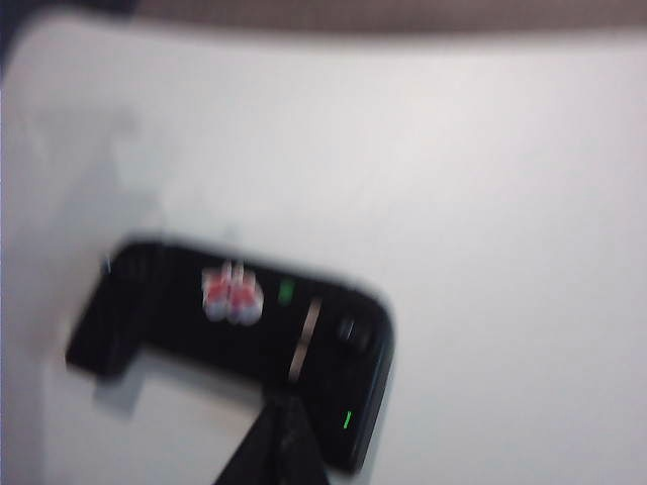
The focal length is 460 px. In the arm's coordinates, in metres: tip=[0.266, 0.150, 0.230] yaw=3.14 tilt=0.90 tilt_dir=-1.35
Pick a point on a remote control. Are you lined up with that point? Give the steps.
Remote control: at (181, 313)
Going straight down, the gripper lands at: (408, 403)
Offset right in the image ≈ -0.150 m
Offset up in the image ≈ 0.055 m
Image right, in the arm's axes = (cos(yaw), sin(yaw)) = (cos(3.14), sin(3.14)) = (-1.000, 0.002)
Image up, in the arm's axes = (-sin(yaw), cos(yaw)) = (-0.002, -1.000)
Move = offset right × image right + offset up × image up = -0.150 × (-1.000, 0.002) + 0.055 × (-0.002, -1.000) = (0.150, -0.055) m
New position = tip + move = (0.266, 0.150) + (0.150, -0.055) = (0.416, 0.095) m
Distance to move = √(0.150² + (-0.055)²) = 0.160 m
Lined up (within 0.02 m)? 0.160 ≥ 0.02, so no
